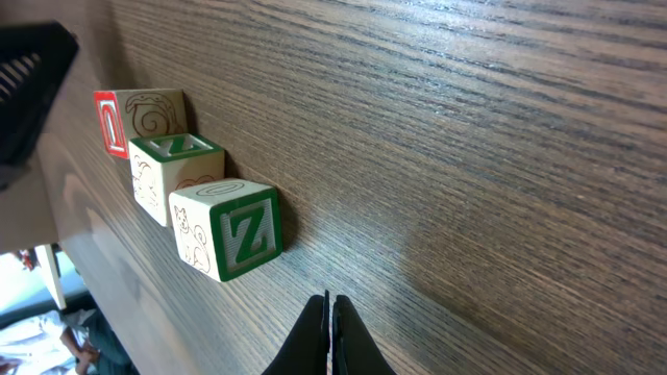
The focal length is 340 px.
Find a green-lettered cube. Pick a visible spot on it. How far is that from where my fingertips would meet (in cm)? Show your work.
Where the fingertips would meet: at (329, 310), depth ≈ 9.5 cm
Green-lettered cube: at (225, 215), depth ≈ 11.8 cm
Ahead = object depth - fingertip depth = 11.8 - 9.5 = 2.3 cm
Right of the fingertips ≈ -3.6 cm
Down from the fingertips ≈ -2.5 cm
Total distance = √(ahead² + right² + down²) = √(2.3² + (-3.6)² + (-2.5)²) = 4.9 cm
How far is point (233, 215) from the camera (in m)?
0.120
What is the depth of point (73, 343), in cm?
190.8
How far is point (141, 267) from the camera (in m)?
0.283
